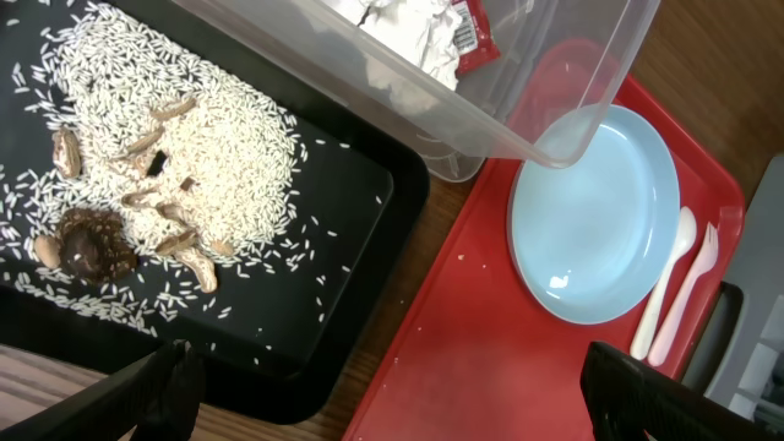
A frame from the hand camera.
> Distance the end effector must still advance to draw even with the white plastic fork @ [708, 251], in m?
0.276
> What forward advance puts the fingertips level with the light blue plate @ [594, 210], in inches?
9.9
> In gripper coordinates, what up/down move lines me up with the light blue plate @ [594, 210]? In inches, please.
down by 2.9
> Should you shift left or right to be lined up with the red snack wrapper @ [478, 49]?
right
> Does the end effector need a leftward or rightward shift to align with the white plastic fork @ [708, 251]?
right
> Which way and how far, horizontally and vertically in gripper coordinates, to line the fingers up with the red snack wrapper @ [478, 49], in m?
right by 0.062 and up by 0.058
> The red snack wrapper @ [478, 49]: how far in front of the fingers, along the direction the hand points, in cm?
24.2
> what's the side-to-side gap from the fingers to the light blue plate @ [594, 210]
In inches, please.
right by 7.0
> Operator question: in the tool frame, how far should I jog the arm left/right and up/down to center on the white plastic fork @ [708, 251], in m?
right by 0.321 and down by 0.131
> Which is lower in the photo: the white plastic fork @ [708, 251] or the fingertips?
the fingertips
